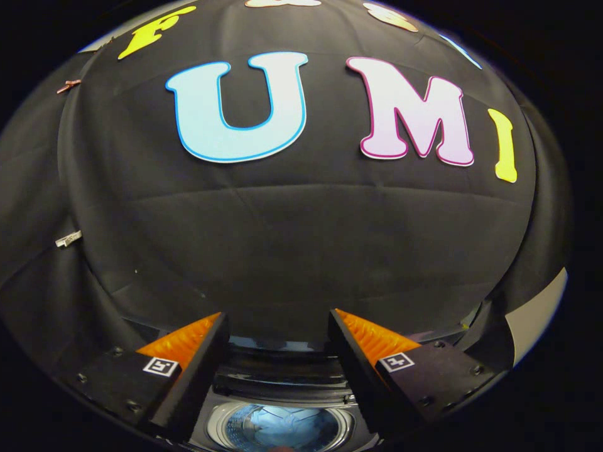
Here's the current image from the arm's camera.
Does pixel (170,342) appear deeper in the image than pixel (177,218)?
No
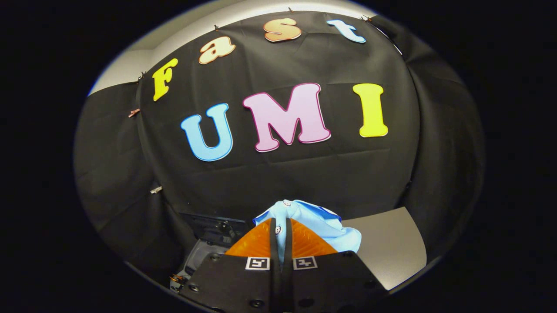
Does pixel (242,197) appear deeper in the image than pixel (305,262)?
Yes
